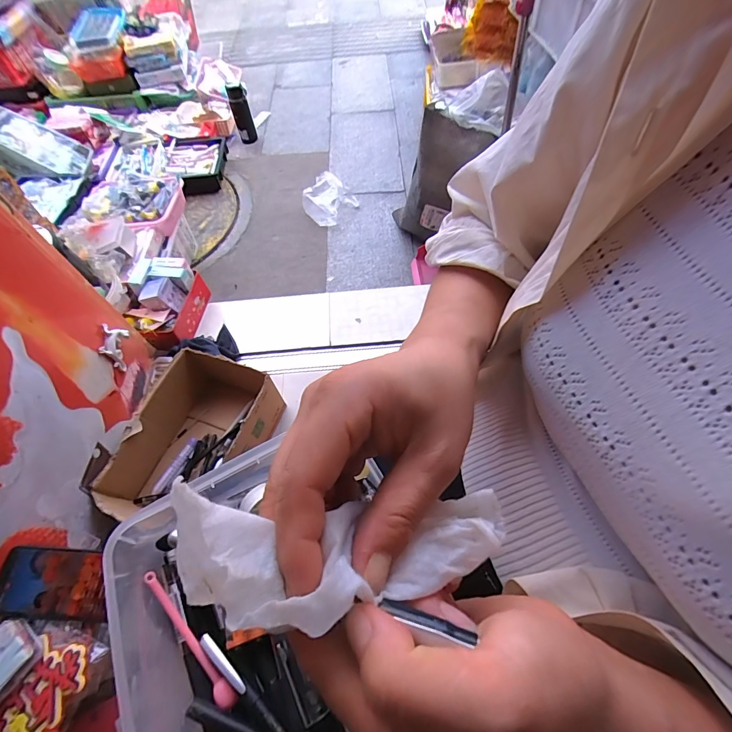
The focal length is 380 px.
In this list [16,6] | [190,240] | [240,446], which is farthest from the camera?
[16,6]

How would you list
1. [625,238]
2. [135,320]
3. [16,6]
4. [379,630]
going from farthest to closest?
[16,6] → [135,320] → [625,238] → [379,630]

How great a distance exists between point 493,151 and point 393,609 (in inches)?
12.14

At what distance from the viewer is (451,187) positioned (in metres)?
0.340

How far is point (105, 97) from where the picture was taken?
156.9 centimetres

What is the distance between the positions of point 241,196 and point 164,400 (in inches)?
37.64

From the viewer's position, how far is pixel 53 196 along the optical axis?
3.527ft

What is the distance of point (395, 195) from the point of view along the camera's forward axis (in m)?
1.415

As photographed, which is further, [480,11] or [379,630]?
[480,11]

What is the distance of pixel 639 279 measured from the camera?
6.65 inches

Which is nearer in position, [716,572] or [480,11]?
[716,572]

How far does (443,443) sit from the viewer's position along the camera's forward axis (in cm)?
16.4

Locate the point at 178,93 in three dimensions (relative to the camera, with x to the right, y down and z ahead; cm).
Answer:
(-82.0, -119.2, 167.9)

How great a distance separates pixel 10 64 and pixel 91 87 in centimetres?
29.7

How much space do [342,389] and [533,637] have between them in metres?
0.106

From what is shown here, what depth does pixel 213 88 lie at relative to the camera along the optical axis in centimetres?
164.4

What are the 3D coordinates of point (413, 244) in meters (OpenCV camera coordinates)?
(0.157, -0.405, 1.276)

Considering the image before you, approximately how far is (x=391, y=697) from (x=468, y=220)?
305 mm

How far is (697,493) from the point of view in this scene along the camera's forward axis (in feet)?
0.471

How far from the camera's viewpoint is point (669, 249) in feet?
0.532

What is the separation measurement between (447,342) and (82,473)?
2.307 ft

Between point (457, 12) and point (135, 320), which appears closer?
point (135, 320)

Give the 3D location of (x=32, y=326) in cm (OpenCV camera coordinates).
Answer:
(-49.1, -5.8, 56.4)
